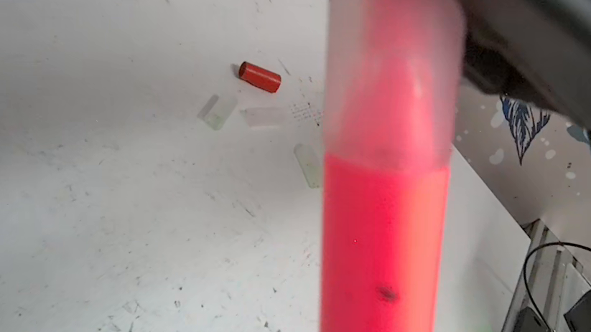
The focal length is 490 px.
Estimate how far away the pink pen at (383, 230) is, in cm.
6.0
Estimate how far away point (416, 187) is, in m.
0.055
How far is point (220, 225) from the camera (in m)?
0.342
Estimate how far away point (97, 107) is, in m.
0.333
